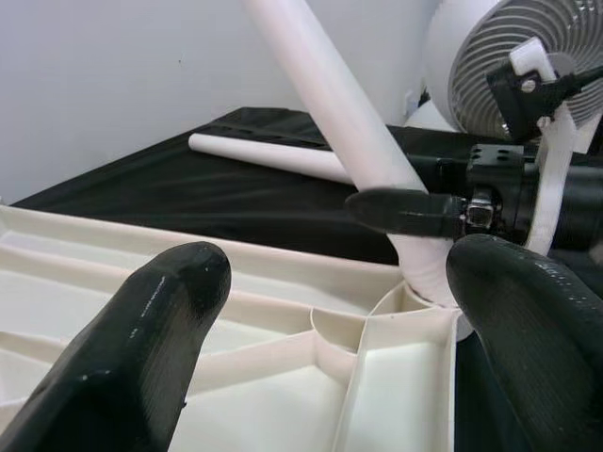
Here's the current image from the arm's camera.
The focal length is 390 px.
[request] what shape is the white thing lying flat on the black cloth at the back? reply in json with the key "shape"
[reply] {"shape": "cylinder"}
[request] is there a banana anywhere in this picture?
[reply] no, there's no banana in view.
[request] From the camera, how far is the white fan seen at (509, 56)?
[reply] 178 millimeters
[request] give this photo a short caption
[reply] robot grippers near a white tray
